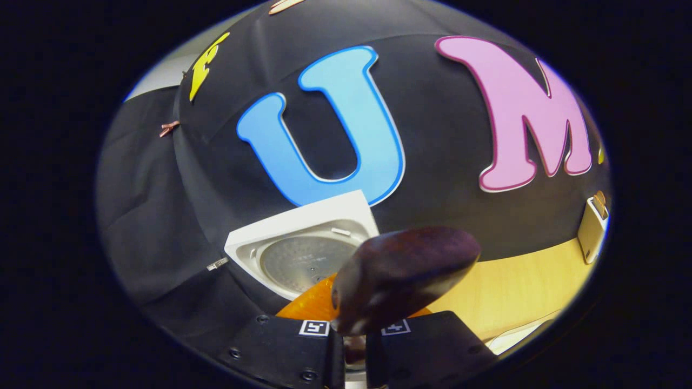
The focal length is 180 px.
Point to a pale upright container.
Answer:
(592,229)

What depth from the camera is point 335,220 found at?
19.3 centimetres

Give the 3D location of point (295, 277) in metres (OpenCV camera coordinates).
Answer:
(-0.085, 0.150, 0.263)

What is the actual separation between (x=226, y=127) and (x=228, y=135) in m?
0.020

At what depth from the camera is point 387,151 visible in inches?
9.42

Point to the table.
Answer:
(519, 292)

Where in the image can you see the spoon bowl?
[405, 275]

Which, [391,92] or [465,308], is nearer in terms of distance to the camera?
[391,92]

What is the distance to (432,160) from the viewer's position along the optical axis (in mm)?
228

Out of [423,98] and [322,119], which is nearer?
[423,98]

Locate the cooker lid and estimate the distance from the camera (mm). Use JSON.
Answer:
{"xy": [303, 254], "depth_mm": 236}

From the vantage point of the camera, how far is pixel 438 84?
0.492 feet

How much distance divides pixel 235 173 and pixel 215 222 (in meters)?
0.282

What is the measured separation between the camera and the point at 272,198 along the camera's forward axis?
360 mm

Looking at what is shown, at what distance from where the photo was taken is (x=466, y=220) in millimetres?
282

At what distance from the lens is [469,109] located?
156mm

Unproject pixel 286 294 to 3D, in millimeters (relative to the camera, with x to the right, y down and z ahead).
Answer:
(-117, 210, 281)

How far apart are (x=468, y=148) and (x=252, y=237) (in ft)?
1.073

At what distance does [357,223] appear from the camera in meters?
0.198

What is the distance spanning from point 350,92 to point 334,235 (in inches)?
8.54

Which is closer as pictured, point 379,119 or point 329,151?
point 379,119
